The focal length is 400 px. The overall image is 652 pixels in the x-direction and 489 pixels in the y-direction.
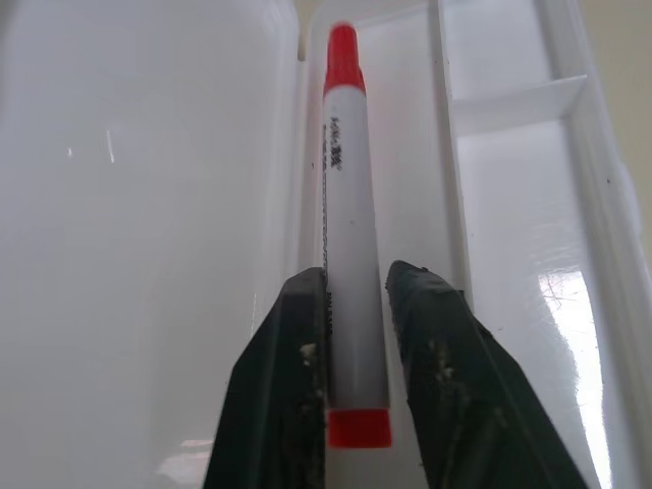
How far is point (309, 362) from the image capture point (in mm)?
65

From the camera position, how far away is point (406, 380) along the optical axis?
0.250 ft

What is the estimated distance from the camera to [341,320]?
9.3 centimetres

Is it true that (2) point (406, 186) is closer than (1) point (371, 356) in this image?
No

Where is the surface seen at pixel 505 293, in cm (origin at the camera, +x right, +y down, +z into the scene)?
(4.9, 1.3, 10.9)

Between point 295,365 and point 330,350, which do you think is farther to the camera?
point 330,350

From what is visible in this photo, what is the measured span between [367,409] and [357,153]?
6.6cm

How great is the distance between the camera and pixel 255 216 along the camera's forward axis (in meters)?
0.142

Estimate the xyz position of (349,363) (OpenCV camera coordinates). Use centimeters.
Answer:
(0.5, 2.6, 8.9)

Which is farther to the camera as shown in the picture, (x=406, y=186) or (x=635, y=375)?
(x=406, y=186)

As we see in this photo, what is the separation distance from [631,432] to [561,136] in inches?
3.18

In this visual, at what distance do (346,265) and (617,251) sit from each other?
0.070 meters

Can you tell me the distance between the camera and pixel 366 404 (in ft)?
0.283

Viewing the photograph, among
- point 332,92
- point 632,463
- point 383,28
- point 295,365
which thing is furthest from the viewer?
point 383,28

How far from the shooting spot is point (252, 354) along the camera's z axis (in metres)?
0.068

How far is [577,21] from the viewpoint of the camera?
12.7cm

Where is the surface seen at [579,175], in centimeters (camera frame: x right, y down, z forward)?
(7.2, -2.0, 11.3)

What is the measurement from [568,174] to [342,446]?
0.096 m

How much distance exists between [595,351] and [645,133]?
0.063m

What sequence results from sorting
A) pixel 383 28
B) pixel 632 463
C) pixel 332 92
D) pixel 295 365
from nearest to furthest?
pixel 295 365 → pixel 632 463 → pixel 332 92 → pixel 383 28

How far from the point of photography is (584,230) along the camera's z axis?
0.356 feet

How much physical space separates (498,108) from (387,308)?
75 mm

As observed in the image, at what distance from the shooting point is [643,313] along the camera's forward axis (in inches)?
3.70
